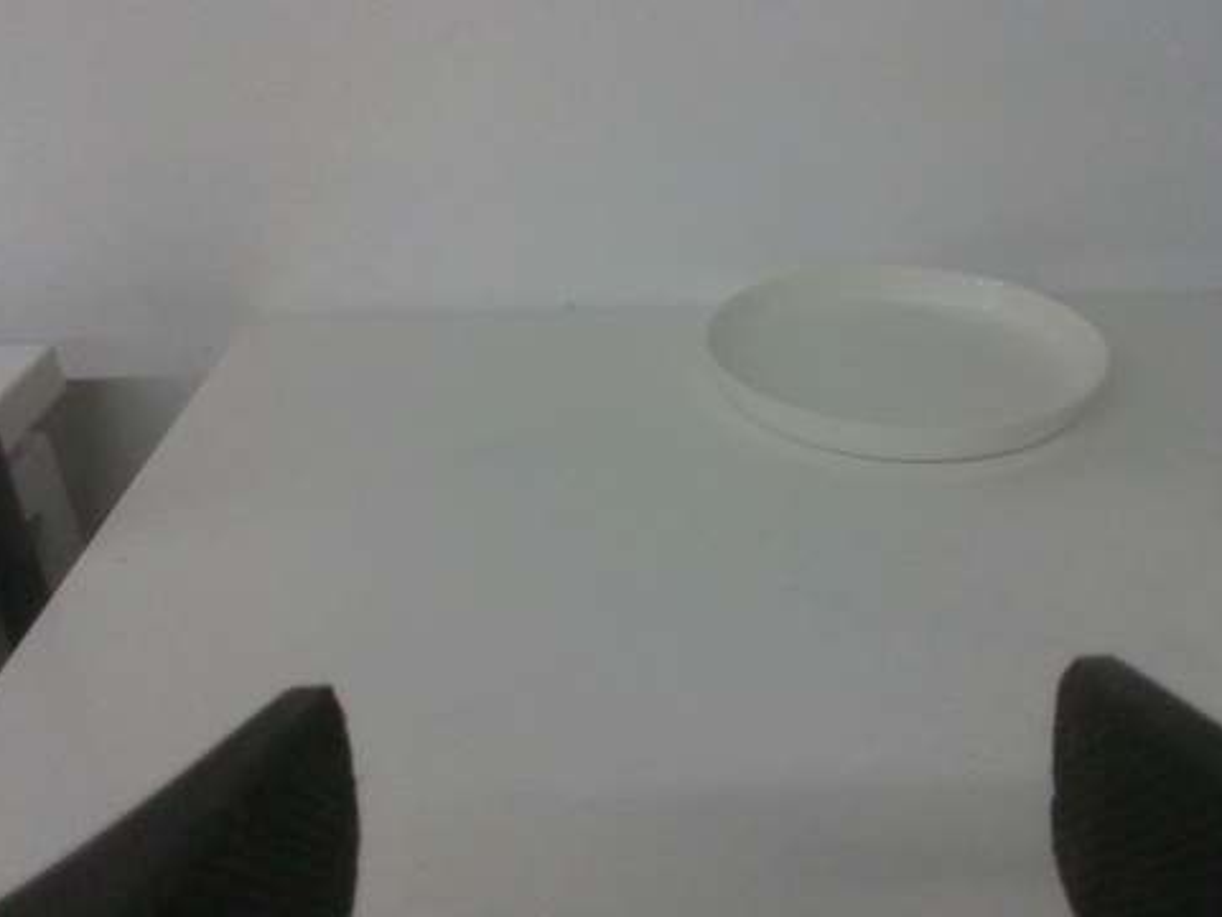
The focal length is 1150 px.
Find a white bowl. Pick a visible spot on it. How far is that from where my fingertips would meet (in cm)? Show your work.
Where the fingertips would meet: pixel (726, 741), depth ~ 11.9 cm
White bowl: pixel (907, 362), depth ~ 56.1 cm
Ahead = object depth - fingertip depth = 56.1 - 11.9 = 44.2 cm
Right of the fingertips ~ 10.2 cm
Down from the fingertips ~ -7.8 cm
Distance = sqrt(ahead**2 + right**2 + down**2) = sqrt(44.2**2 + 10.2**2 + (-7.8)**2) = 46.0 cm
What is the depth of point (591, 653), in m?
0.381
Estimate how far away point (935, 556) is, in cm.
42.6
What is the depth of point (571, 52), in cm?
57.2
